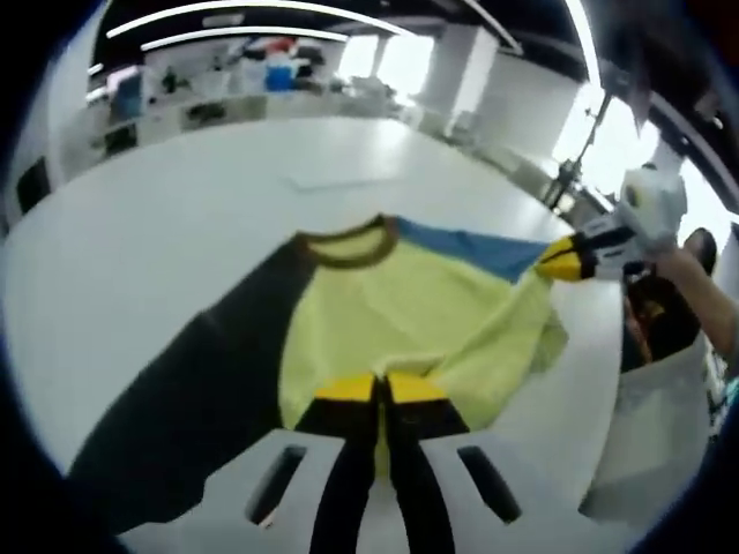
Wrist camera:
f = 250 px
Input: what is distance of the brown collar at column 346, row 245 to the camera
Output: About 28.6 centimeters.
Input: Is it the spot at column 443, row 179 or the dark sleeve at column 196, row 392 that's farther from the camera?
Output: The more distant is the spot at column 443, row 179.
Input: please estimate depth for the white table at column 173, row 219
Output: 25.2 centimeters.
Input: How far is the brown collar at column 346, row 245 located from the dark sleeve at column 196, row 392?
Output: Somewhere around 22.2 centimeters.
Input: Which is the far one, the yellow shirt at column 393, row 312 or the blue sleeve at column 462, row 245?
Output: The blue sleeve is deeper.
